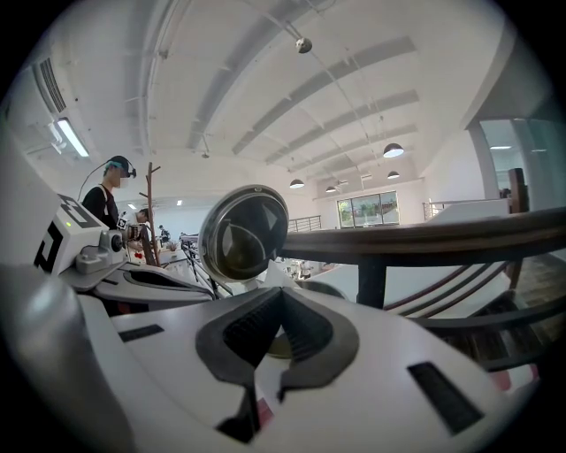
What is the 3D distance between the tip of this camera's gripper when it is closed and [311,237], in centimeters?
23.8

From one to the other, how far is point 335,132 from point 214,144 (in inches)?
150.39

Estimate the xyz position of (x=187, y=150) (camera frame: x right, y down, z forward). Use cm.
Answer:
(-296.0, -220.2, 322.5)

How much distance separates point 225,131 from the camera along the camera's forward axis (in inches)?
122.89

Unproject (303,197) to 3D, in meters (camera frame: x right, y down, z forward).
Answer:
(0.929, -1.218, 6.259)

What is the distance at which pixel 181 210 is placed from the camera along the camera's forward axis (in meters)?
4.125

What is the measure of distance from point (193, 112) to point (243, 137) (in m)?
1.771

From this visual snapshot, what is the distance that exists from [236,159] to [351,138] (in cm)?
412.3

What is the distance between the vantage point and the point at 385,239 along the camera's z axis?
216mm

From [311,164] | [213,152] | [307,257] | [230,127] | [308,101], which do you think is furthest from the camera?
[311,164]

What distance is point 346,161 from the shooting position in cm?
531.5

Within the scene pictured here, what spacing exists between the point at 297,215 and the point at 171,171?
5098 mm

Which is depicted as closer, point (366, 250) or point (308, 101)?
point (366, 250)

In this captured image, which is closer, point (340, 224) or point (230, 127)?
point (230, 127)

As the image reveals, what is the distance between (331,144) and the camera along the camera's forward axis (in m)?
4.326

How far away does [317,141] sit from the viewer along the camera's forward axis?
406.8cm

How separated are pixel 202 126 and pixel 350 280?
4.470 metres

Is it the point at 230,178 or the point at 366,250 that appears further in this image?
the point at 230,178

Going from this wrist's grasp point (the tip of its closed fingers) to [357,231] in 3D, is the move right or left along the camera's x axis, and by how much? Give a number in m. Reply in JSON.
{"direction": "right", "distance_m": 0.161}

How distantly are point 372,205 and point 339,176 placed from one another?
80.93 inches

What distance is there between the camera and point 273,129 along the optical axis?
11.358 ft

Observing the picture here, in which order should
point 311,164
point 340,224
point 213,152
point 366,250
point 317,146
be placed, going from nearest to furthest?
point 366,250
point 213,152
point 317,146
point 311,164
point 340,224

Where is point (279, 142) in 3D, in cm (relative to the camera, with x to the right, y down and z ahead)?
(-15.4, -277.0, 418.6)

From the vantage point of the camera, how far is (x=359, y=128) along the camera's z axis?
129.91 inches

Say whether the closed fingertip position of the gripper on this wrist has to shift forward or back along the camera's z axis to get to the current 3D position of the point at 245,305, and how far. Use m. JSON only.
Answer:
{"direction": "back", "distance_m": 0.035}

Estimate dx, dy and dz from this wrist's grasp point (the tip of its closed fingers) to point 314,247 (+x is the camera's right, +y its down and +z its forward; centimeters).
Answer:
(8.2, 0.7, 21.9)

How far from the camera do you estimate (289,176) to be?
5.847 m
